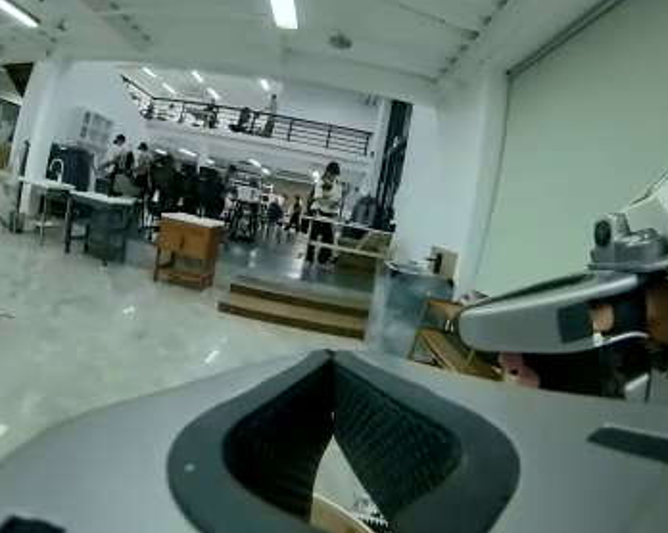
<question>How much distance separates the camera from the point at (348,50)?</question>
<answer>247.8 centimeters</answer>
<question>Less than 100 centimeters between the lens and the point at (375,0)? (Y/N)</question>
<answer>N</answer>
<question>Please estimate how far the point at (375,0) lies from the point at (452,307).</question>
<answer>235.0 centimeters</answer>
